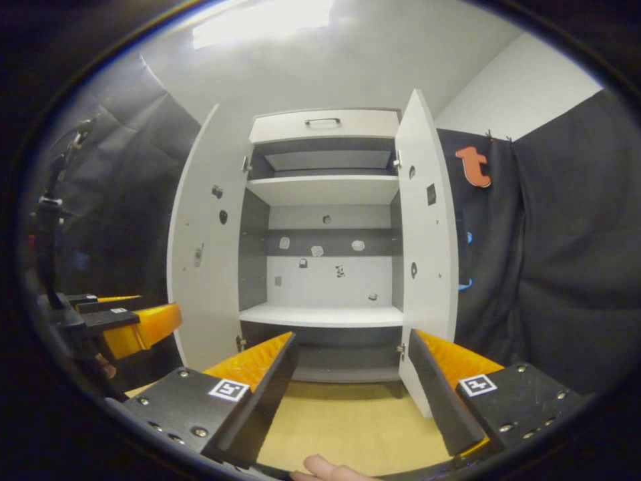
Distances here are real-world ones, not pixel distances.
The distance separating pixel 378,314 and pixel 260,329 is roughly 41cm.
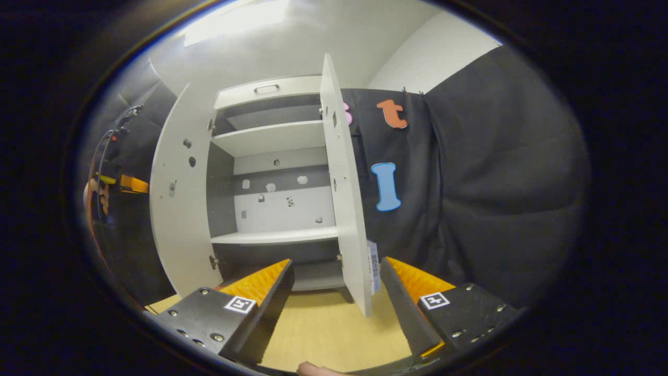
The distance separating pixel 230,207 and pixel 249,195 is roughly 12cm.
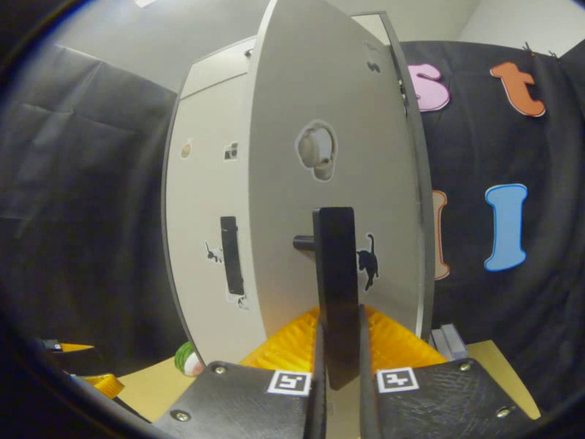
The distance separating pixel 420,170 and pixel 178,236 is roughly 47cm.
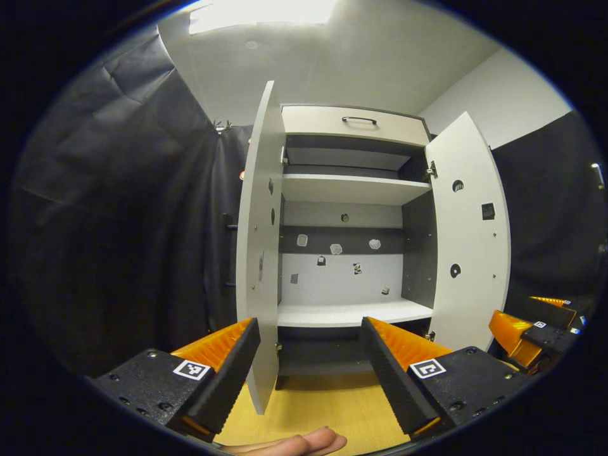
The distance separating pixel 210,246 and pixel 443,109 is roughly 129cm.
